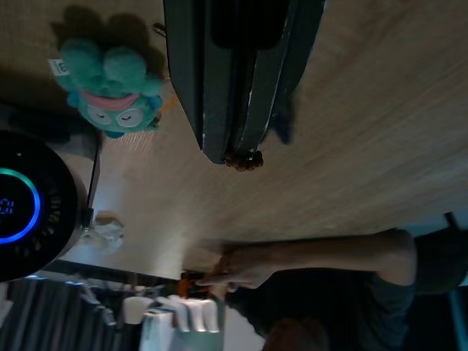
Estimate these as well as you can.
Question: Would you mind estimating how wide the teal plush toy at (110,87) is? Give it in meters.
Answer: Approximately 0.082 meters

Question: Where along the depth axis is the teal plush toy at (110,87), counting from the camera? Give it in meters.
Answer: Approximately 0.249 meters

